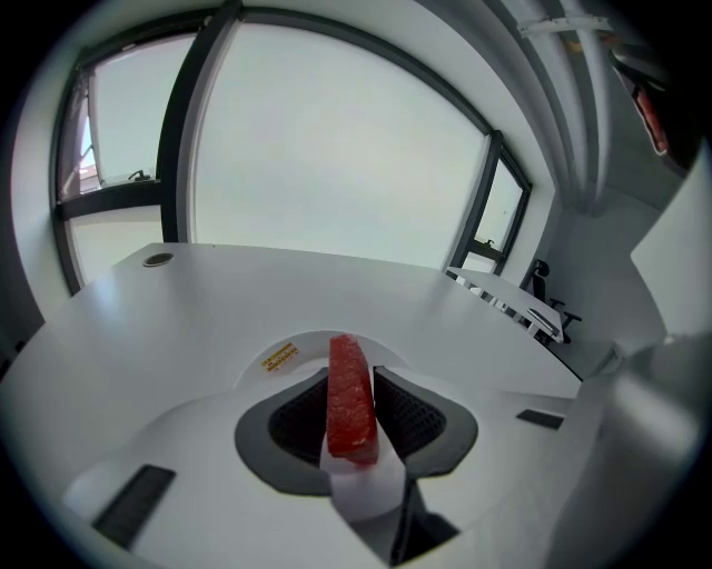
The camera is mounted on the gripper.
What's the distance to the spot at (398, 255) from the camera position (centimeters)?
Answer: Seen from the camera, the spot at (398, 255) lies at a depth of 99.5 centimeters.
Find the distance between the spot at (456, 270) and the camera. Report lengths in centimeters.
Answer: The camera is separated from the spot at (456, 270) by 75.3 centimeters.
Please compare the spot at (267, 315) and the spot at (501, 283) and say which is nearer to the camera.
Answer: In the comparison between the spot at (267, 315) and the spot at (501, 283), the closer to the camera is the spot at (267, 315).
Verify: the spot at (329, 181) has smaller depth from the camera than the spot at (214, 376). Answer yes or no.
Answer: no
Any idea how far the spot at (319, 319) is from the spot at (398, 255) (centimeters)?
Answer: Measured point to point, the spot at (319, 319) and the spot at (398, 255) are 87.0 centimeters apart.
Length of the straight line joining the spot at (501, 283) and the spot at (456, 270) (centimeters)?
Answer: The 3D distance between the spot at (501, 283) and the spot at (456, 270) comes to 40.1 centimeters.
